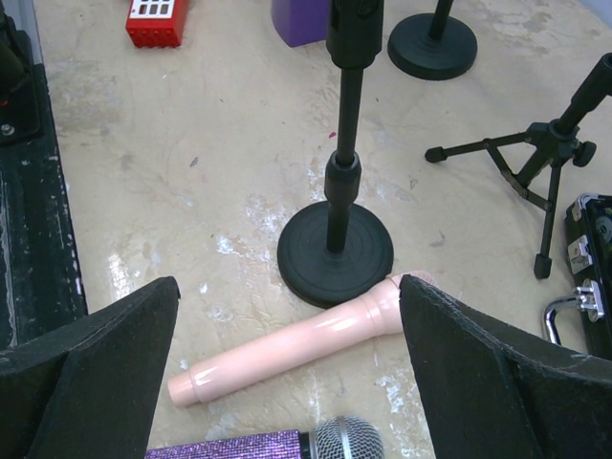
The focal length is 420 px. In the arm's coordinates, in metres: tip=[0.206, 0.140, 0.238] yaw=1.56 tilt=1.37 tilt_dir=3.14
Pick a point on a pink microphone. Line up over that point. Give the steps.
Pink microphone: pixel (365, 317)
Where the gripper would land: (300, 412)
Offset right in the picture ≈ 0.055 m
Offset up in the picture ≈ 0.065 m
Picture right, in the arm's axes = (cos(yaw), sin(yaw)) = (cos(1.56), sin(1.56)) = (0.011, 1.000)
Picture up, in the arm's axes = (-sin(yaw), cos(yaw)) = (-1.000, 0.011)
Move = offset right × picture right + offset up × picture up = 0.055 × (0.011, 1.000) + 0.065 × (-1.000, 0.011) = (-0.064, 0.056) m
Goal = tip + move = (0.206, 0.140) + (-0.064, 0.056) = (0.142, 0.196) m
Distance to move = √((-0.064)² + 0.056²) = 0.085 m
Lined up already (within 0.02 m)? 0.085 ≥ 0.02, so no
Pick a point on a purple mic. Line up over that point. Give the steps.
Purple mic: pixel (346, 439)
Where the gripper would land: (300, 412)
Offset right in the picture ≈ 0.033 m
Offset up in the picture ≈ -0.025 m
Picture right, in the arm's axes = (cos(yaw), sin(yaw)) = (cos(1.56), sin(1.56)) = (0.011, 1.000)
Picture up, in the arm's axes = (-sin(yaw), cos(yaw)) = (-1.000, 0.011)
Move = offset right × picture right + offset up × picture up = 0.033 × (0.011, 1.000) + (-0.025) × (-1.000, 0.011) = (0.025, 0.033) m
Goal = tip + move = (0.206, 0.140) + (0.025, 0.033) = (0.231, 0.173) m
Distance to move = √(0.025² + 0.033²) = 0.041 m
Lined up already (within 0.02 m)? 0.041 ≥ 0.02, so no
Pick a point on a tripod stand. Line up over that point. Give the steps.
Tripod stand: pixel (552, 136)
Where the gripper would land: (300, 412)
Offset right in the picture ≈ 0.215 m
Offset up in the picture ≈ 0.192 m
Picture right, in the arm's axes = (cos(yaw), sin(yaw)) = (cos(1.56), sin(1.56)) = (0.011, 1.000)
Picture up, in the arm's axes = (-sin(yaw), cos(yaw)) = (-1.000, 0.011)
Move = offset right × picture right + offset up × picture up = 0.215 × (0.011, 1.000) + 0.192 × (-1.000, 0.011) = (-0.190, 0.217) m
Goal = tip + move = (0.206, 0.140) + (-0.190, 0.217) = (0.016, 0.357) m
Distance to move = √((-0.190)² + 0.217²) = 0.288 m
Lined up already (within 0.02 m)? 0.288 ≥ 0.02, so no
